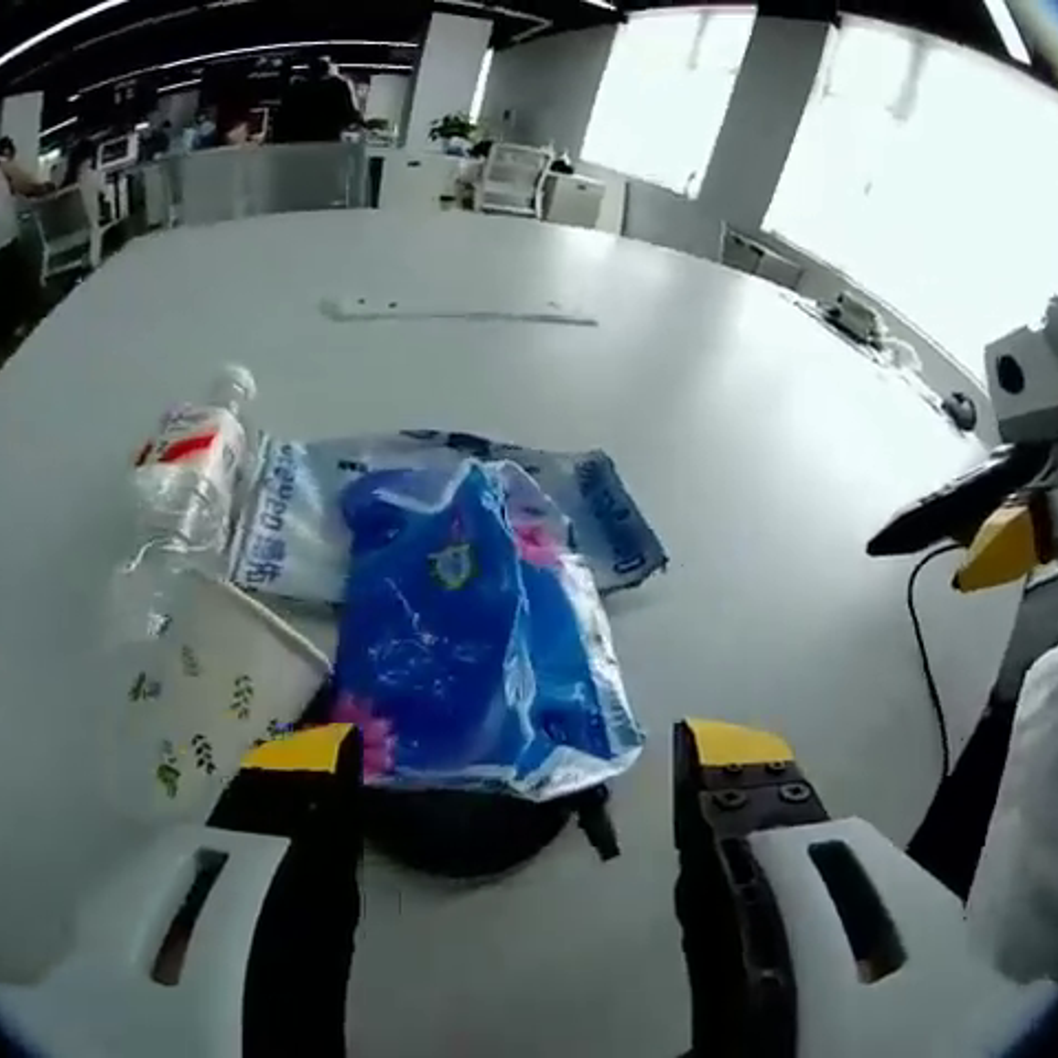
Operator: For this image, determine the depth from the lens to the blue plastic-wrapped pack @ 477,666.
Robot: about 15.3 cm
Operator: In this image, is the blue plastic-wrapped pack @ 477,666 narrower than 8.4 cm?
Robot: no
